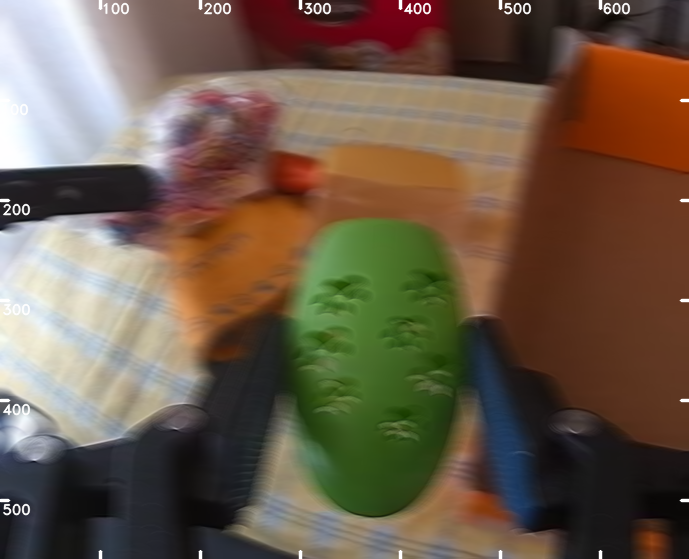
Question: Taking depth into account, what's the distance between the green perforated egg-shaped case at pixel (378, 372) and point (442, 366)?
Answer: 15 mm.

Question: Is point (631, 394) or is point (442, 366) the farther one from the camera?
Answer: Point (631, 394).

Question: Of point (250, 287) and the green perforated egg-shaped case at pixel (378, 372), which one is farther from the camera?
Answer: Point (250, 287).

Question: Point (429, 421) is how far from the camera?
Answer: 104 mm.

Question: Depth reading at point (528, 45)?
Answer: 746 mm.

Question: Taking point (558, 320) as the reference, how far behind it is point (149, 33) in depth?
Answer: 237 mm.

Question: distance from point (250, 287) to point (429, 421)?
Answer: 224 mm.

